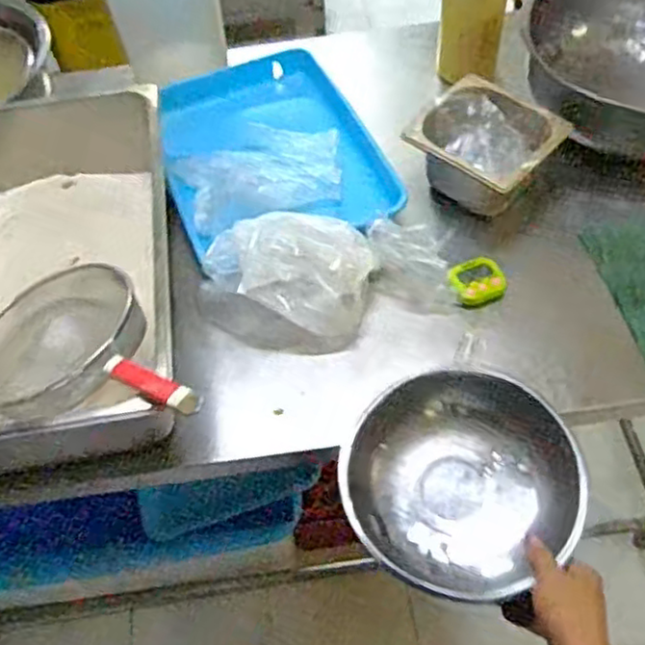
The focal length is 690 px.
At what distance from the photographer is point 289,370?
2.932 ft

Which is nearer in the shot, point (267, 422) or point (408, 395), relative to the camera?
point (408, 395)

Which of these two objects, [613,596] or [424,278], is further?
[613,596]

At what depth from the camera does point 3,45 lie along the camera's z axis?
1.529 meters

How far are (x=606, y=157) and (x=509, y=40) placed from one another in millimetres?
238

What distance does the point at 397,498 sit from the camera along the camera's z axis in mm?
689

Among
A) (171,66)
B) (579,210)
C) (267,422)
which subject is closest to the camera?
(267,422)

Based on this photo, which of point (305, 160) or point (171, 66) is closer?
point (305, 160)

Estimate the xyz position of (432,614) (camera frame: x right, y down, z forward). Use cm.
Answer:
(22.9, 60.7, 143.2)

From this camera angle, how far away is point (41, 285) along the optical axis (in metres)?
0.943

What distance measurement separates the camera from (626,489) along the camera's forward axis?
57.11 inches

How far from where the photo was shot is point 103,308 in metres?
0.971

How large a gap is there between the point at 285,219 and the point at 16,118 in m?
0.499

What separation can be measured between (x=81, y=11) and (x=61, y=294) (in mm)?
1550

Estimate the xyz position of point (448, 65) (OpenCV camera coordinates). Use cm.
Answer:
(20.7, -42.3, 113.6)

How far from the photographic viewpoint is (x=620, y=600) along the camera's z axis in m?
1.583

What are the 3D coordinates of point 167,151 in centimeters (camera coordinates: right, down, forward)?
(-24.6, -27.2, 109.9)

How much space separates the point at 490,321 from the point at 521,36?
1.538 feet

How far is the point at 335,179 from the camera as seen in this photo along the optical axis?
1036mm

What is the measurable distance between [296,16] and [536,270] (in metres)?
1.990

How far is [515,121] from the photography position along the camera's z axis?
38.63 inches

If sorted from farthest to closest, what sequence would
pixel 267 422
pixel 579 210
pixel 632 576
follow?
pixel 632 576 > pixel 579 210 > pixel 267 422

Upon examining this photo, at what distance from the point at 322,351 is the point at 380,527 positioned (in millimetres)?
280
